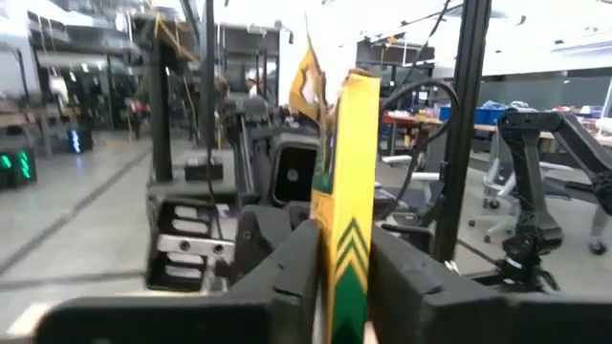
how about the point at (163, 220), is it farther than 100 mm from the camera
yes
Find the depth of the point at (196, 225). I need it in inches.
8.2
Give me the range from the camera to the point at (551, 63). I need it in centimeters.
483.4
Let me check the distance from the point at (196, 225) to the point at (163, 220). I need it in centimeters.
2.1
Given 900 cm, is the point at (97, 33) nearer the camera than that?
yes
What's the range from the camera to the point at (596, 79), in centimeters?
442.8
